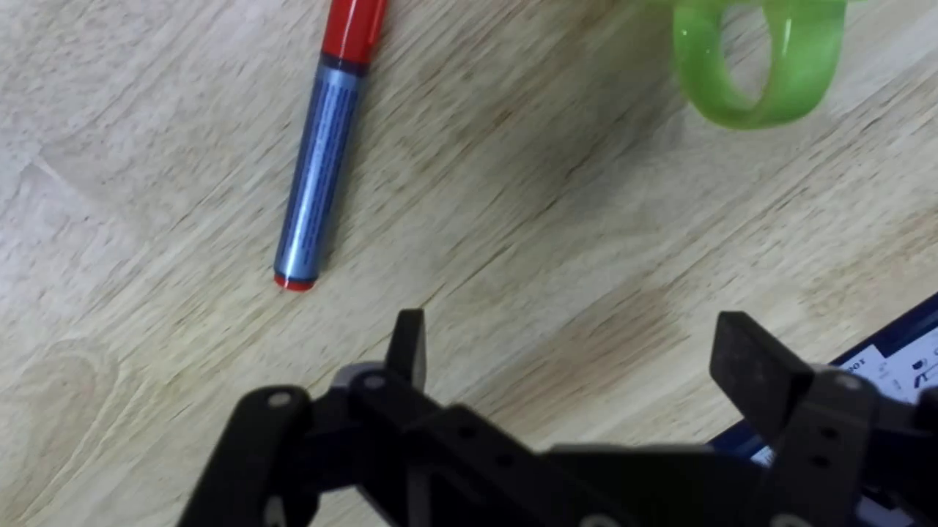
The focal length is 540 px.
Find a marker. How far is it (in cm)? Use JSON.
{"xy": [311, 187], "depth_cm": 20.3}
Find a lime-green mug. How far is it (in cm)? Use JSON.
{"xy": [780, 107], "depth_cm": 14.9}
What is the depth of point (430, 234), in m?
0.24
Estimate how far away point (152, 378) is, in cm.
25.1
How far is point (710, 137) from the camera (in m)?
0.23
